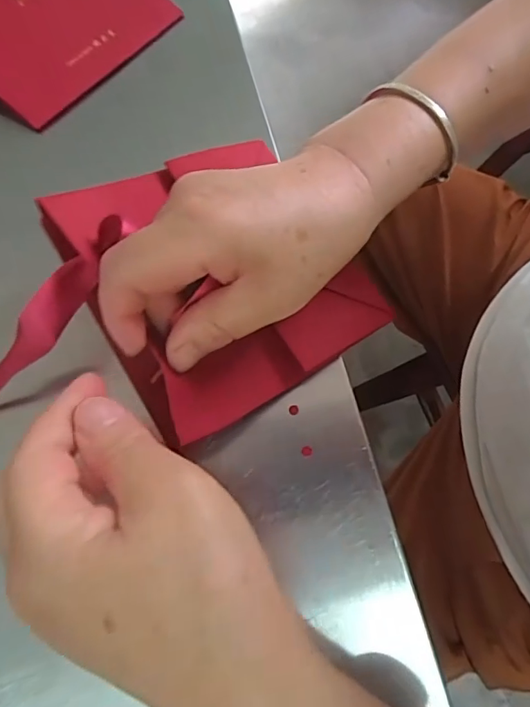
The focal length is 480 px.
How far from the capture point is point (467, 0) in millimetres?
1439

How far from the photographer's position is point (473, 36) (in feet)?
0.75

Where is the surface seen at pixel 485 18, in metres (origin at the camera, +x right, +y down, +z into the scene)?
(0.121, -0.183, 0.231)

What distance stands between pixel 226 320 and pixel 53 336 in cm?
8.7

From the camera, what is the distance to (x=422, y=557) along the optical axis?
38.0 centimetres

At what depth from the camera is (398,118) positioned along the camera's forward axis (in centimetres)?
20.2

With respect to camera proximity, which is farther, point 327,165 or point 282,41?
point 282,41

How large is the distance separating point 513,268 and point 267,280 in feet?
1.07

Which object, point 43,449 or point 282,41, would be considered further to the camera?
point 282,41

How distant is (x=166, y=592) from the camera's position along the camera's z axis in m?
0.14

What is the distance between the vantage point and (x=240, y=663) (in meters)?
0.14

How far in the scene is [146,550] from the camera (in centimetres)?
14.6

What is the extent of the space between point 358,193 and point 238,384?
0.10m

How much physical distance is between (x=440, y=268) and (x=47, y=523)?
0.42m

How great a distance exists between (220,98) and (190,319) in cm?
31.6

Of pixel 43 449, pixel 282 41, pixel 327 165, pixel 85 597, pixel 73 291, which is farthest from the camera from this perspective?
pixel 282 41

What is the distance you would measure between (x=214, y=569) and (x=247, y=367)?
109 millimetres

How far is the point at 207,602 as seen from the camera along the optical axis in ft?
0.45

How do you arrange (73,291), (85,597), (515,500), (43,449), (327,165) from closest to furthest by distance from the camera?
1. (85,597)
2. (43,449)
3. (327,165)
4. (73,291)
5. (515,500)

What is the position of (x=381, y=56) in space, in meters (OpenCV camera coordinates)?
(0.353, -0.893, 1.299)

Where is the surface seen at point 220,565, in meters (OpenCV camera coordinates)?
(-0.012, 0.057, 0.143)

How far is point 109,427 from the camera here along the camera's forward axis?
177mm

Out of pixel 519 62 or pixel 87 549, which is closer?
pixel 87 549
